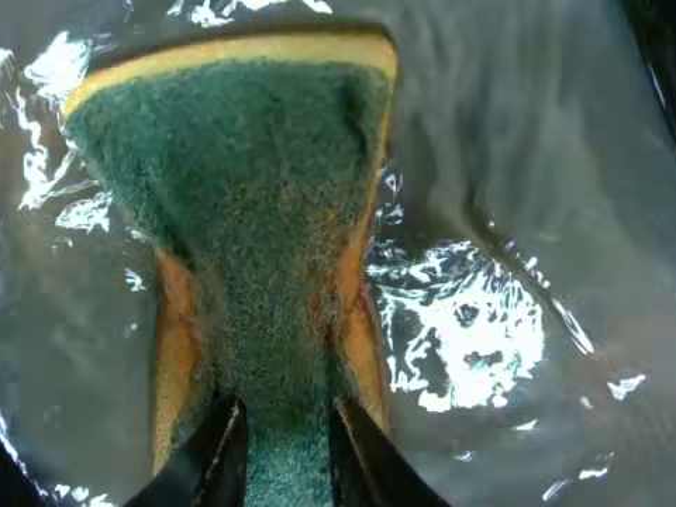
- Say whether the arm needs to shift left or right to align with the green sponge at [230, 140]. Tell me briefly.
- Going by the photo, left.
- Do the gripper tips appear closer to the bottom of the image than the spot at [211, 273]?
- Yes.
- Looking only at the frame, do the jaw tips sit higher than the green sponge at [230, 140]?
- No.
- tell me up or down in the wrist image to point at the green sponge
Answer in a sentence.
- Camera frame says up.
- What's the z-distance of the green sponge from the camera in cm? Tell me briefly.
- About 9.0 centimetres.
